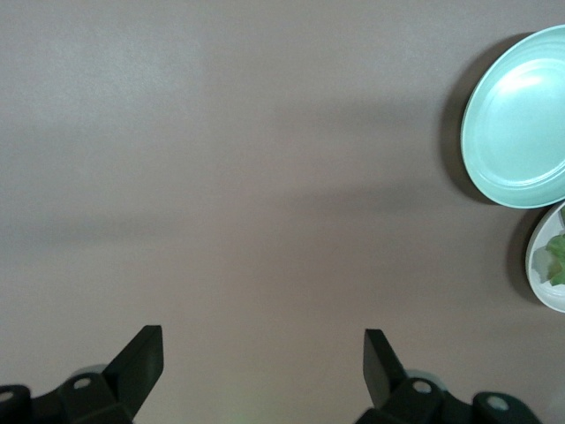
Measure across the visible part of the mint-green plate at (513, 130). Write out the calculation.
Physical size ≈ 18.1 cm
Edge pixels: (513, 46), (513, 207)
Size in the image = 207 - 46 = 161 px
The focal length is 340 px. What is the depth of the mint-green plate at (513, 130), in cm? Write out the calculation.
Distance = focal length × physical size / size in the image = 340 × 18.1 / 161 = 38.2 cm
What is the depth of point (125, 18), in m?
0.336
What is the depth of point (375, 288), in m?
0.466
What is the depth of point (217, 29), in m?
0.345
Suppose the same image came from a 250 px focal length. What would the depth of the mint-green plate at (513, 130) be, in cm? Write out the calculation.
Distance = focal length × physical size / size in the image = 250 × 18.1 / 161 = 28.1 cm
